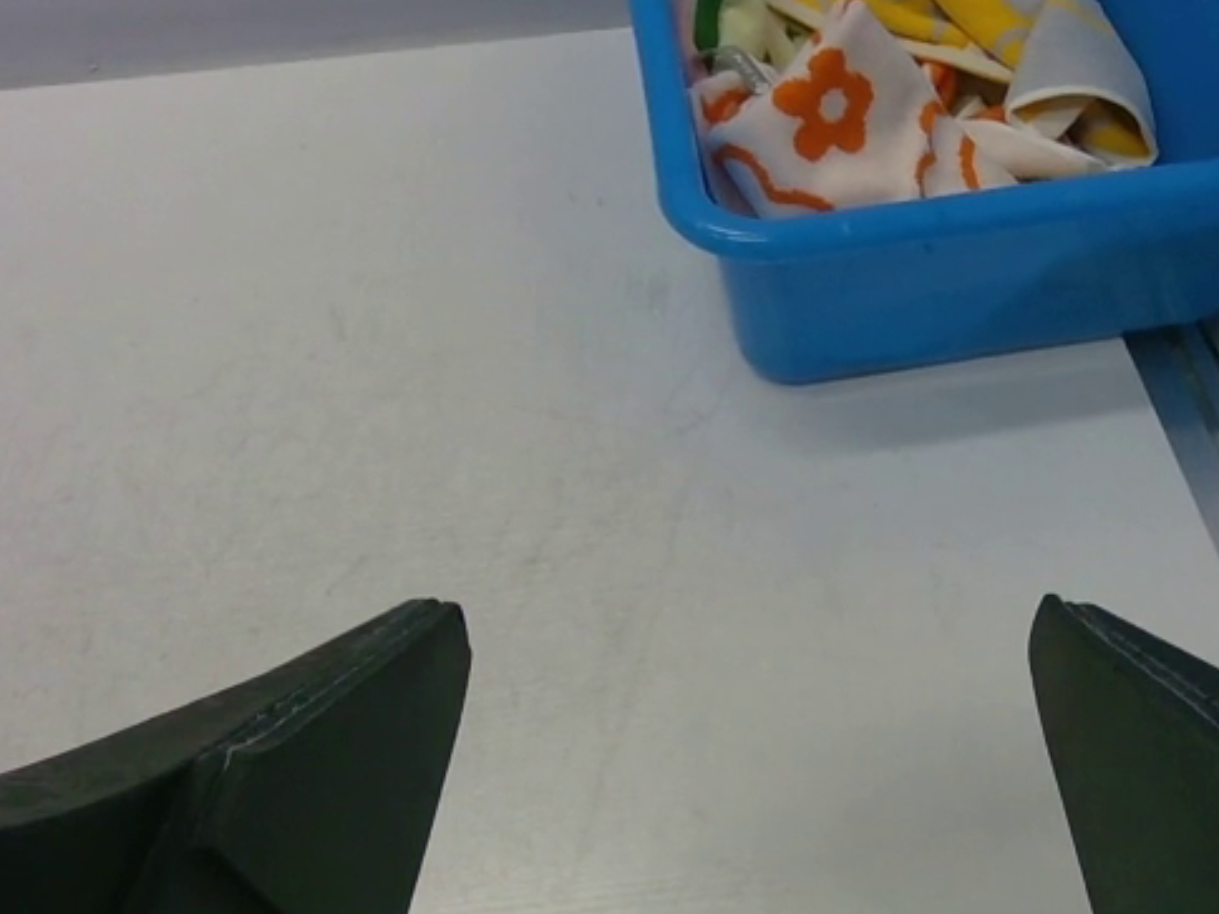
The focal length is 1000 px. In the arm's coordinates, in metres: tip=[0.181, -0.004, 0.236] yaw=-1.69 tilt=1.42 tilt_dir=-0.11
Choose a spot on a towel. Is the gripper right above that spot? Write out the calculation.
Towel: at (850, 132)
Where the gripper would land: (748, 893)
Offset right in the picture ≈ 0.047 m
Offset up in the picture ≈ 0.320 m
Picture right, in the arm's axes = (cos(yaw), sin(yaw)) = (cos(-1.69), sin(-1.69)) = (-0.119, -0.993)
Picture up, in the arm's axes = (-sin(yaw), cos(yaw)) = (0.993, -0.119)
Move = offset right × picture right + offset up × picture up = 0.047 × (-0.119, -0.993) + 0.320 × (0.993, -0.119) = (0.312, -0.085) m
New position = tip + move = (0.181, -0.004) + (0.312, -0.085) = (0.493, -0.089) m
Length of the move = √(0.312² + (-0.085)²) = 0.323 m
Lined up (within 0.02 m)? 0.323 ≥ 0.02, so no
